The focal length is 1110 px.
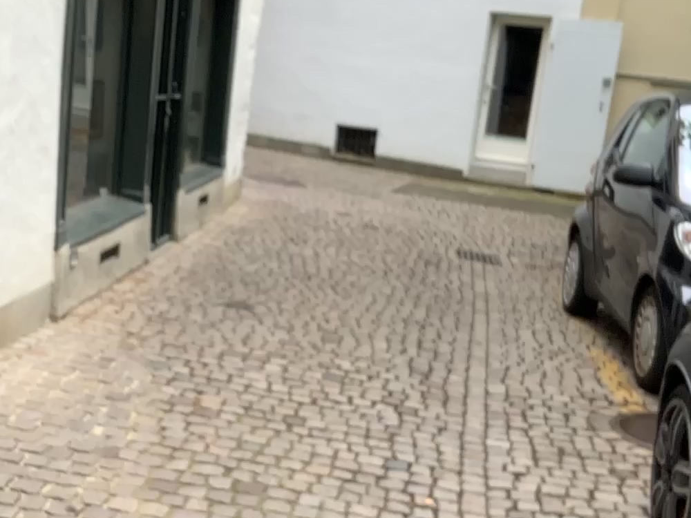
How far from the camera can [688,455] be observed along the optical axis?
133 inches

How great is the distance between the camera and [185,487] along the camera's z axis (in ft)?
11.9

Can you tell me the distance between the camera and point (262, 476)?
382cm

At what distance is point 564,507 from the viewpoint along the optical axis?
391cm

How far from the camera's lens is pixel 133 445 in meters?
3.92
